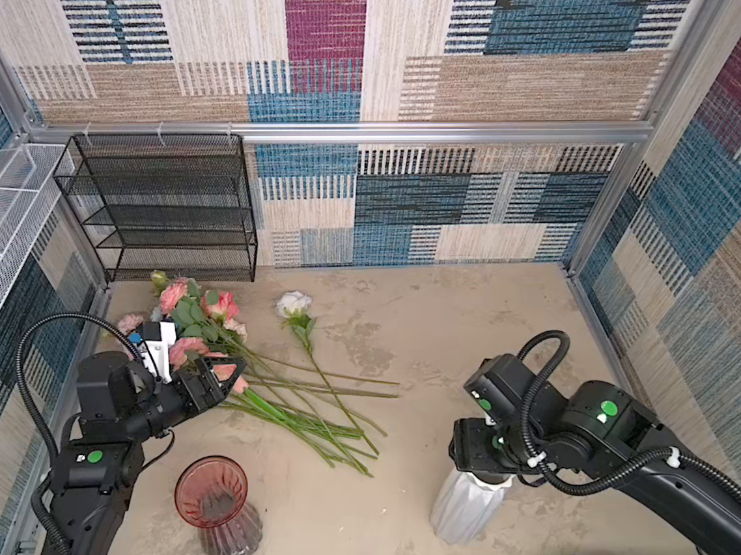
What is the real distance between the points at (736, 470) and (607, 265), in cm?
52.0
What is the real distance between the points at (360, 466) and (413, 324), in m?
0.370
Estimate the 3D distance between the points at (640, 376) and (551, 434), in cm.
71.3
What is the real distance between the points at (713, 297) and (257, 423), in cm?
84.0
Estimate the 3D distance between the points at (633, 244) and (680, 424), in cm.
38.0
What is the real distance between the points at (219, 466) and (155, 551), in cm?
24.6
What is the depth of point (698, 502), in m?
0.423
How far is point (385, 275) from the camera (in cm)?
124.7
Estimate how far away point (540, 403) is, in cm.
51.9
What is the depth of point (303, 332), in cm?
105.7
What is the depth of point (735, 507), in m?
0.419
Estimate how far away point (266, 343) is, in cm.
108.8
